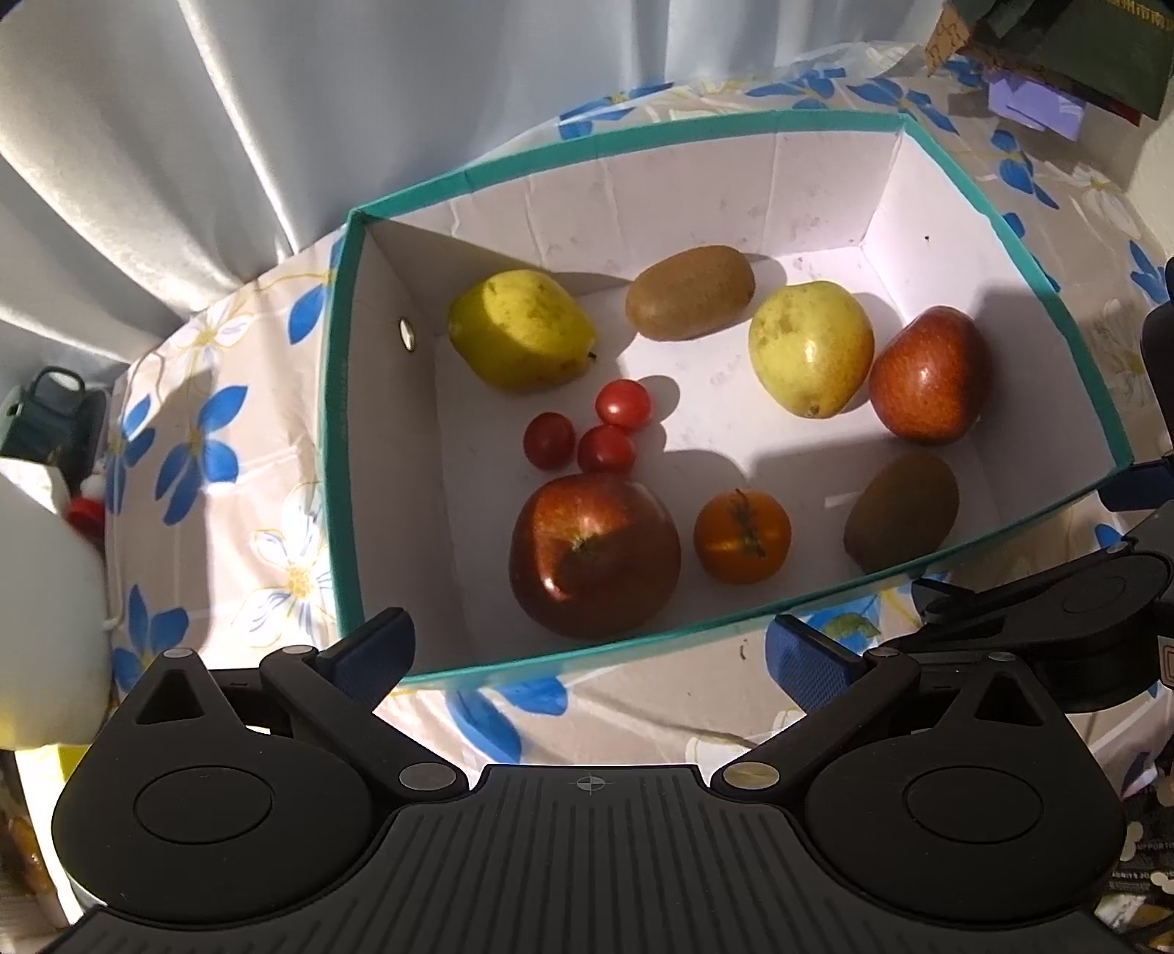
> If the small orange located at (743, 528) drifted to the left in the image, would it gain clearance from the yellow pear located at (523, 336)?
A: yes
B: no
B: no
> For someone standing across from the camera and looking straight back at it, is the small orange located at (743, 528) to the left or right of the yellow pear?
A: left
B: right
A: left
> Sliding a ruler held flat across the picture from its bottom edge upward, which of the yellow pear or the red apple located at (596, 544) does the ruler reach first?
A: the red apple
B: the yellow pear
A: the red apple
